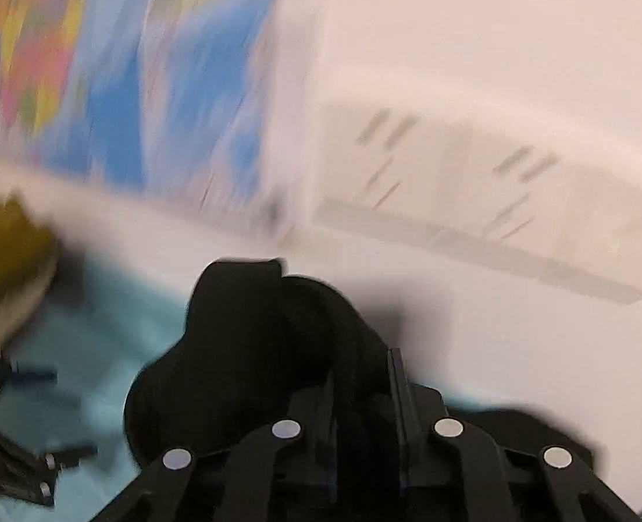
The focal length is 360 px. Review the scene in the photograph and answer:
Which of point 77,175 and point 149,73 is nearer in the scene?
point 149,73

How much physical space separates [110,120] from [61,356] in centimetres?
25.5

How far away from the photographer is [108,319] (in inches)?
15.20

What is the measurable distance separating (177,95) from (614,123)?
30.0 cm

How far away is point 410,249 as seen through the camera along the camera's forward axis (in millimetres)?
238

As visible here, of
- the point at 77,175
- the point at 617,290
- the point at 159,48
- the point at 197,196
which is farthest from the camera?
the point at 77,175

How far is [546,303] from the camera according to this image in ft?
0.701

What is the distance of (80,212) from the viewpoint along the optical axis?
1.279 feet

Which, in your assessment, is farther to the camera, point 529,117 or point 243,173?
point 243,173

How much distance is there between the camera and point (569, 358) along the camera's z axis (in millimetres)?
227

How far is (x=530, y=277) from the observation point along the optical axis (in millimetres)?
210

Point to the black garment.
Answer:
(257, 337)

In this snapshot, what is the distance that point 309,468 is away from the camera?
0.070m

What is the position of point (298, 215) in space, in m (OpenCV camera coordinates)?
(-0.017, -0.033, 0.261)

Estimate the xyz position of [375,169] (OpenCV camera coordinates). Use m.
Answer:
(0.033, -0.057, 0.217)

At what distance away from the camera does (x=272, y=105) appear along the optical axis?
223 millimetres

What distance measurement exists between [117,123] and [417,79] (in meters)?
0.274

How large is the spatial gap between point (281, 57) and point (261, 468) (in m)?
0.220
